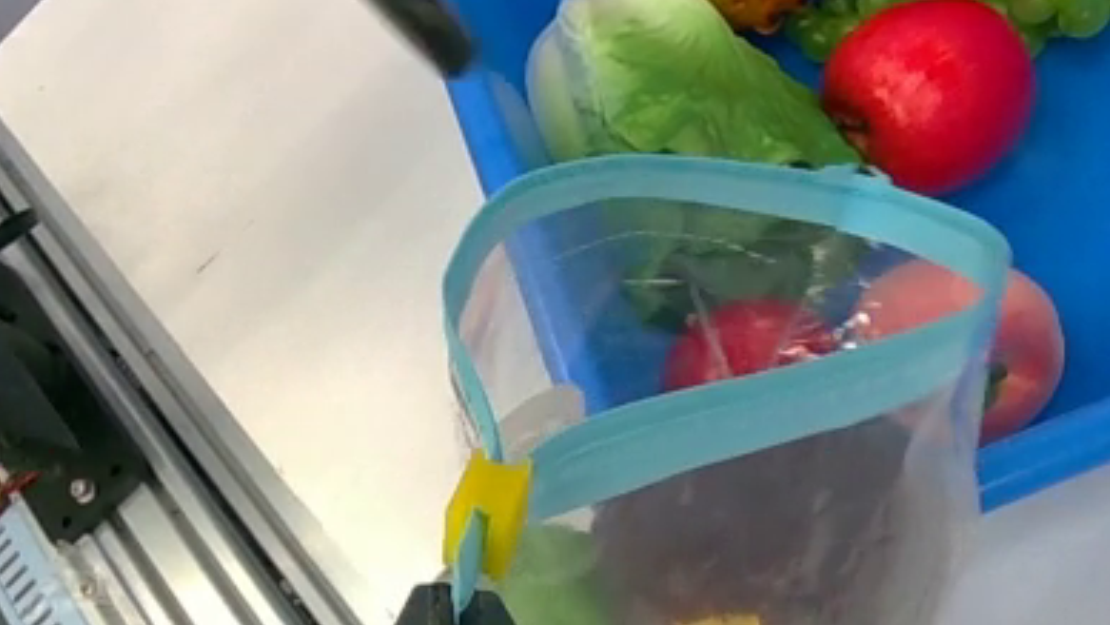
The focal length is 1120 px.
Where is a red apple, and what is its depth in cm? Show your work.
Position in the image: (931, 84)
Edge pixels: (868, 19), (1003, 155)
Size in the image = √((1003 - 868)² + (155 - 19)²) = 192 px
Physical size ≈ 7.6 cm
Distance from the camera = focal length × physical size / size in the image = 1120 × 7.6 / 192 = 44.3 cm
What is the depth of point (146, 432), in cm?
61.9
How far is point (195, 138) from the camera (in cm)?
67.4
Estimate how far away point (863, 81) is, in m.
0.442
